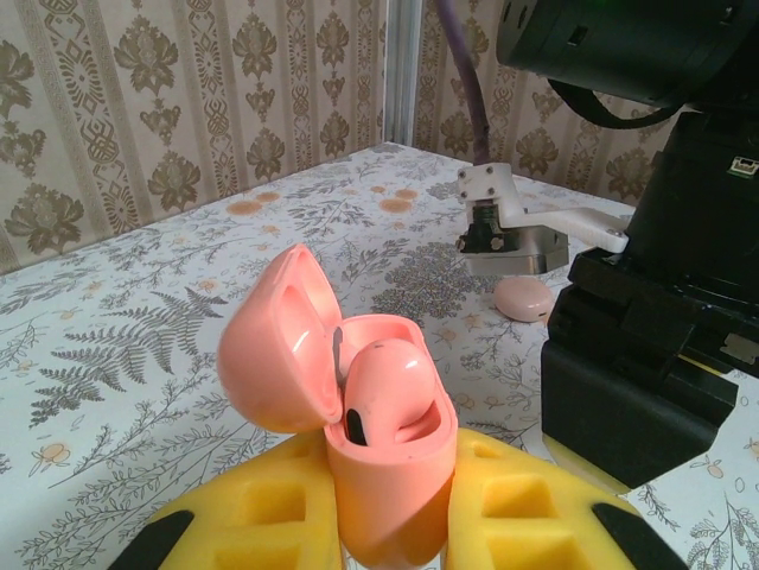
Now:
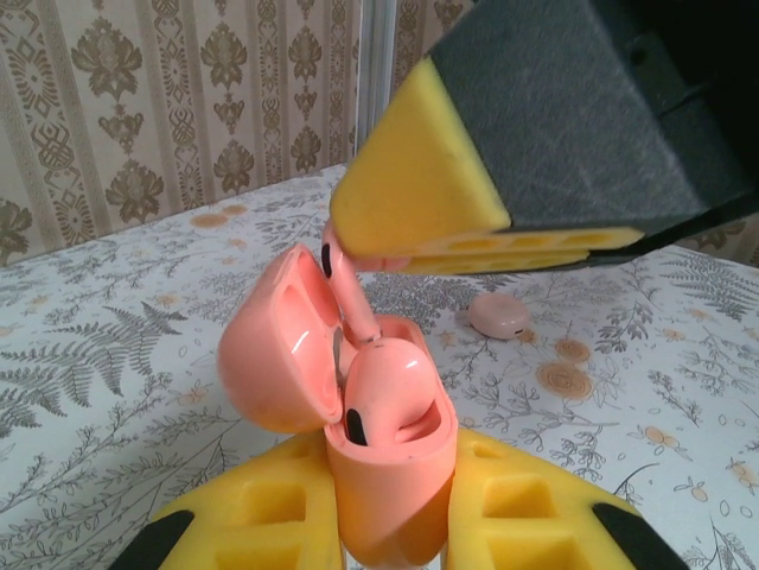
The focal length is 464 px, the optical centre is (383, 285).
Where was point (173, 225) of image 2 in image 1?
[211, 212]
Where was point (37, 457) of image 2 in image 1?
[103, 427]
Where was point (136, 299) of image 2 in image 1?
[180, 285]
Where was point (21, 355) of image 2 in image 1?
[83, 337]
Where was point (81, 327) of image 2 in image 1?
[132, 311]
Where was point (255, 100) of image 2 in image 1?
[285, 88]
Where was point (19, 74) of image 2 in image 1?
[69, 74]
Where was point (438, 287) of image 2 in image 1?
[464, 271]
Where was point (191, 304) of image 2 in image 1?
[230, 289]
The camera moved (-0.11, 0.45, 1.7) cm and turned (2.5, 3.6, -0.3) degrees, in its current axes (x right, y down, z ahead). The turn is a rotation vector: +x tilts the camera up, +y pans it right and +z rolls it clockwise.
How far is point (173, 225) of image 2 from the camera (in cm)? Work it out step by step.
Same point in image 1: (211, 212)
Lens distortion: small
With the camera's turn undone = (211, 212) rotated by (-2.5, -3.6, 0.3) degrees = (179, 230)
Shift in x = 179 − 173 = 6 px, too small to triangulate
Estimated depth ≈ 51.0 cm
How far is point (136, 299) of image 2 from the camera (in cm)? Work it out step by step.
Same point in image 1: (180, 285)
Lens distortion: small
With the camera's turn undone = (180, 285) rotated by (-2.5, -3.6, 0.3) degrees = (144, 304)
Shift in x = 144 − 136 = 8 px, too small to triangulate
Estimated depth ≈ 38.0 cm
